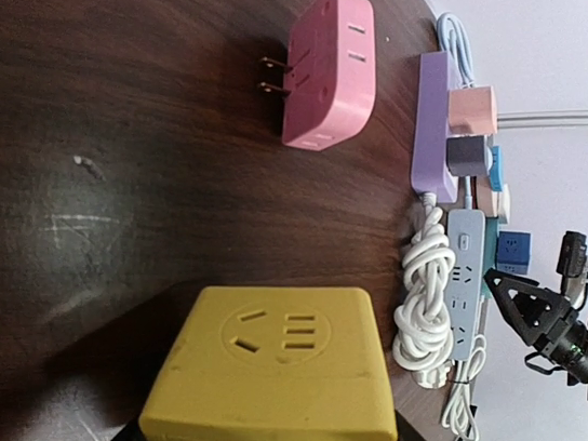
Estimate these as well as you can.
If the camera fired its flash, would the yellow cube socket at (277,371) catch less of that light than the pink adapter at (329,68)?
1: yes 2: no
2
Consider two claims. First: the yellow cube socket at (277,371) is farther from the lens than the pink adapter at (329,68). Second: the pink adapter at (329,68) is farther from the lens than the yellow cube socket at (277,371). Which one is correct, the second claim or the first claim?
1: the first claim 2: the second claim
2
